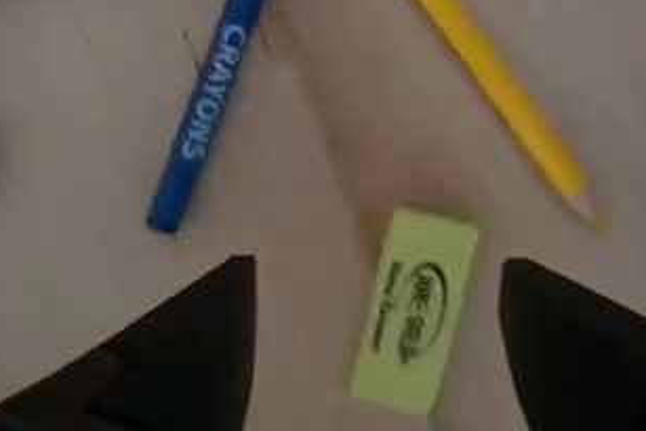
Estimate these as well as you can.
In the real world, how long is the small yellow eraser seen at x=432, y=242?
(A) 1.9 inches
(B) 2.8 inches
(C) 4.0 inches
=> A
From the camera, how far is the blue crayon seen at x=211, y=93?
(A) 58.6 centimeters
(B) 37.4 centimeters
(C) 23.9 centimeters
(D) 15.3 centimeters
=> D
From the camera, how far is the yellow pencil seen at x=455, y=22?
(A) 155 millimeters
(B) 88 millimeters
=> A
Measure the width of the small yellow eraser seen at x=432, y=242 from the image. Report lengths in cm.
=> 2.1 centimeters
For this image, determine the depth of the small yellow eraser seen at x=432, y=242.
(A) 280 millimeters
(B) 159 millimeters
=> B
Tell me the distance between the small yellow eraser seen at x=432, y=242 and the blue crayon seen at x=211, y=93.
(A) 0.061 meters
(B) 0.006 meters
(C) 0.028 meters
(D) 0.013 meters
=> A
